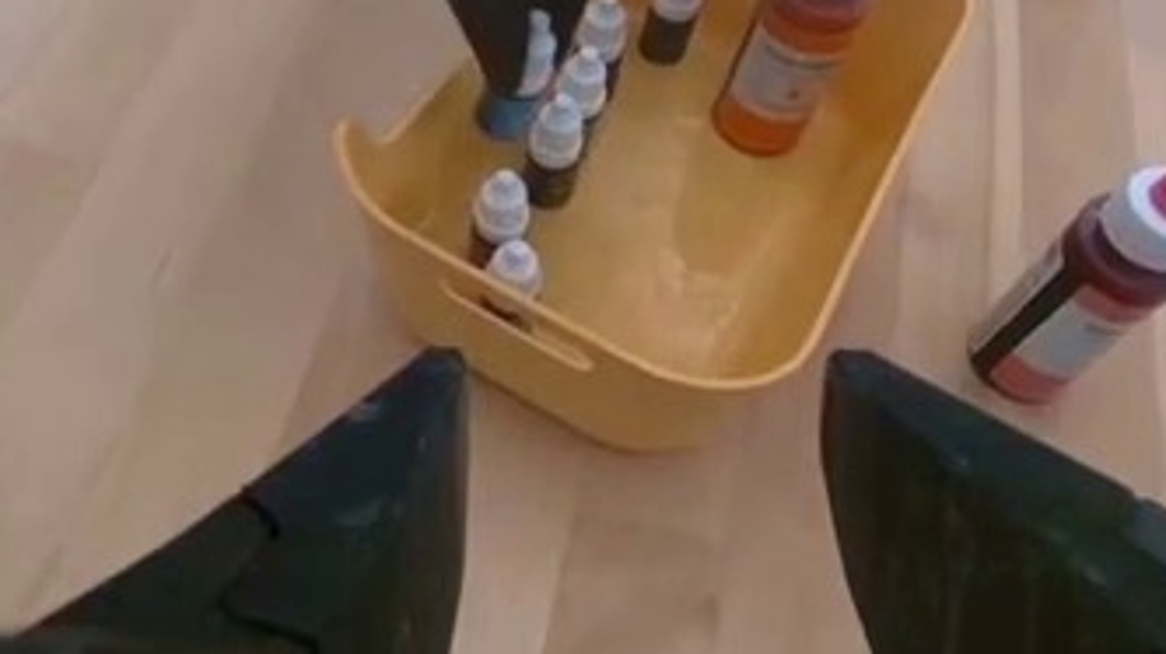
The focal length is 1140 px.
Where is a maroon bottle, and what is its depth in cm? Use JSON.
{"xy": [1094, 271], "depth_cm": 33.4}
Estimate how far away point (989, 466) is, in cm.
7.7
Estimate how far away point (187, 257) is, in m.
0.381
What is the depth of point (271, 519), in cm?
7.2
